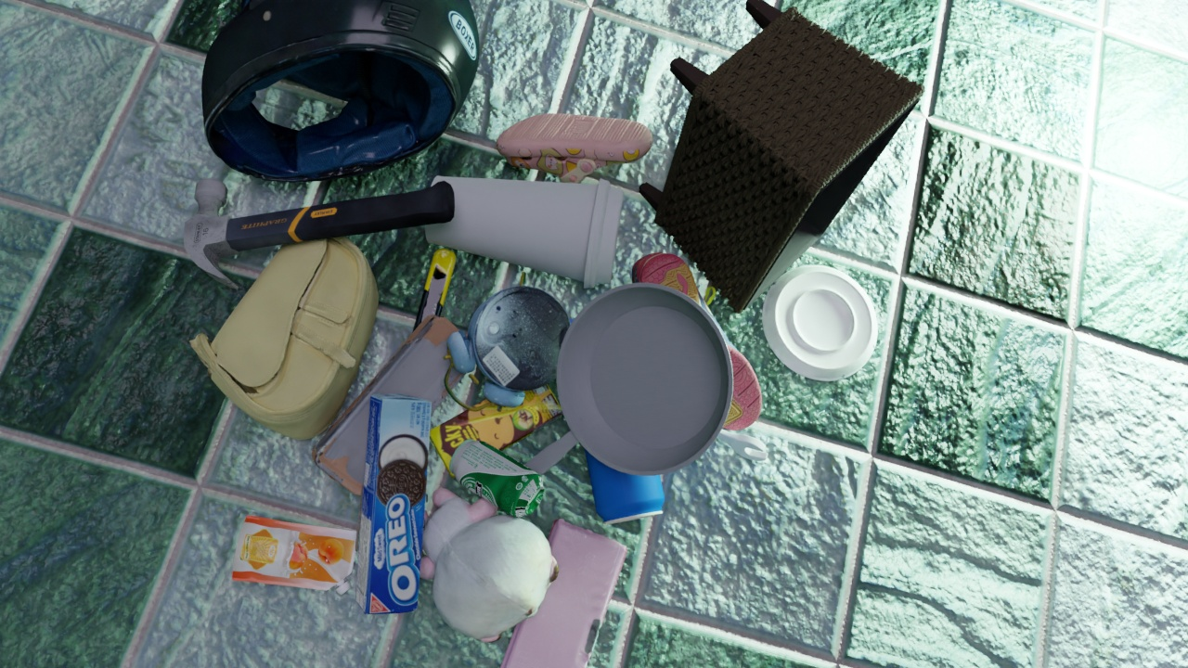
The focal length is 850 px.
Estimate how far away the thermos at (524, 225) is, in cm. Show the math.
Edge pixels: (426, 225), (615, 251)
Actual size across the view ~ 22.8 cm
Size in pixels = sqrt((615 - 426)**2 + (251 - 225)**2) = 191 px
Distance = focal length * actual size / size in pixels = 850 * 22.8 / 191 = 101.5 cm
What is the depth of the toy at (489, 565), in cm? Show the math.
Edge pixels: (483, 499), (483, 641)
Actual size across the view ~ 15.4 cm
Size in pixels = 641 - 499 = 142 px
Distance = focal length * actual size / size in pixels = 850 * 15.4 / 142 = 92.2 cm
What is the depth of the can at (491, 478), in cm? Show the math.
Edge pixels: (452, 454), (539, 504)
Actual size across the view ~ 10.9 cm
Size in pixels = sqrt((539 - 452)**2 + (504 - 454)**2) = 100 px
Distance = focal length * actual size / size in pixels = 850 * 10.9 / 100 = 92.7 cm
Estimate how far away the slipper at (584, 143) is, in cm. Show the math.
Edge pixels: (498, 136), (649, 150)
Actual size across the view ~ 19.0 cm
Size in pixels = sqrt((649 - 498)**2 + (150 - 136)**2) = 152 px
Distance = focal length * actual size / size in pixels = 850 * 19.0 / 152 = 106.2 cm
